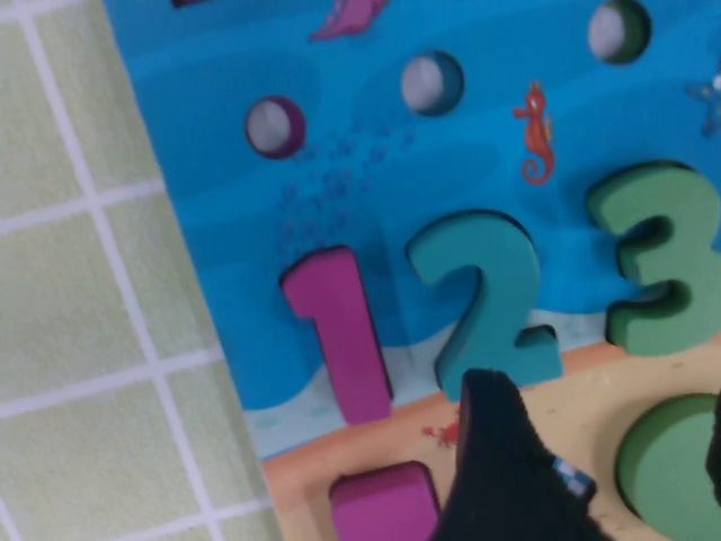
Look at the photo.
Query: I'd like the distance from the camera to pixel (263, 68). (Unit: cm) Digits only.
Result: 13.7
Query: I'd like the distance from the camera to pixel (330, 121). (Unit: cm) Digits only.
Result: 13.9
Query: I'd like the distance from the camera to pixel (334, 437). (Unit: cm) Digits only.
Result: 15.9
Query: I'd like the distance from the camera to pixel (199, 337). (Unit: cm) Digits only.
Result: 15.9
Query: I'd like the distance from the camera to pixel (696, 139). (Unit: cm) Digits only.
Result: 14.2
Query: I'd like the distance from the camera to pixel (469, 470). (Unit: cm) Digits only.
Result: 7.9
